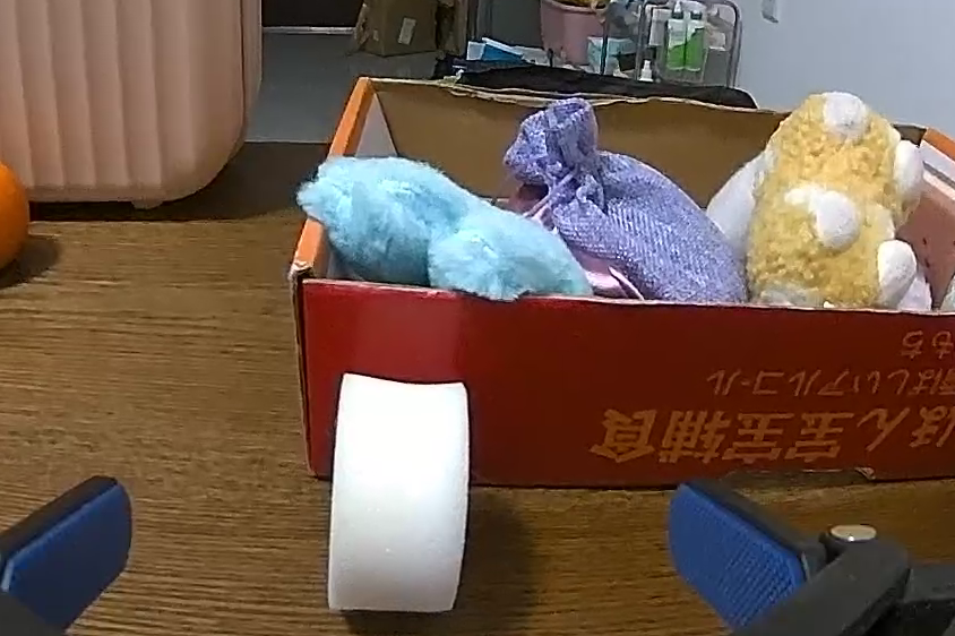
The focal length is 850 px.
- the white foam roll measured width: 1.2 in
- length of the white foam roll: 2.2 in
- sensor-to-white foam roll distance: 7.2 in
